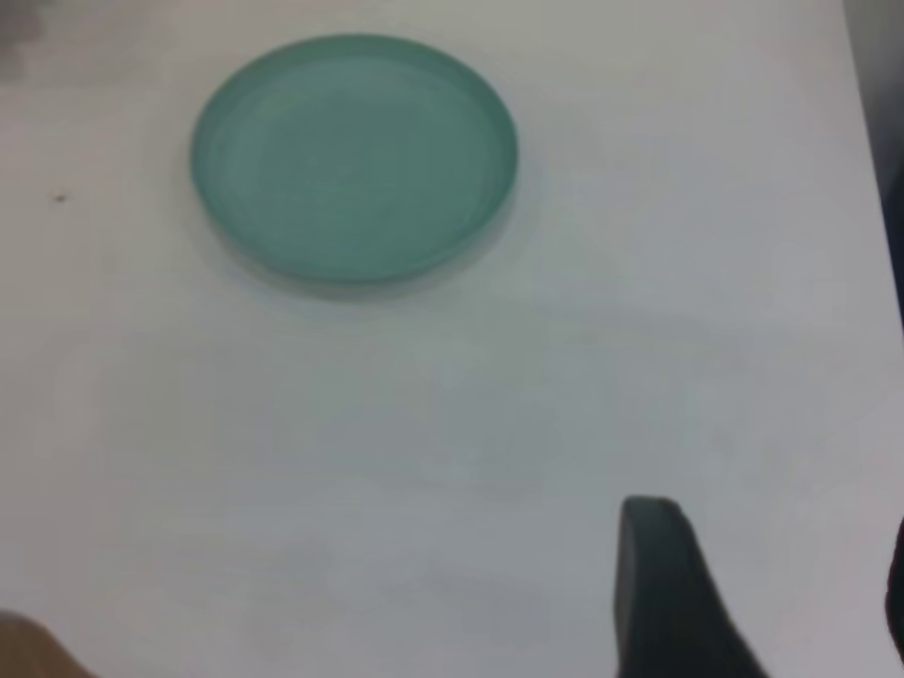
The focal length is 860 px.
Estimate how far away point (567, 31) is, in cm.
63.8
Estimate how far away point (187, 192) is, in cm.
54.2
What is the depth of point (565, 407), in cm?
48.0
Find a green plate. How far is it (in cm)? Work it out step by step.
Position in the image: (356, 156)
Edges: (191, 158), (516, 158)
Apparent span = 516 - 191 = 325 px
Actual span: about 20.4 cm
Depth = focal length * actual span / apparent span = 860 * 20.4 / 325 = 54.0 cm
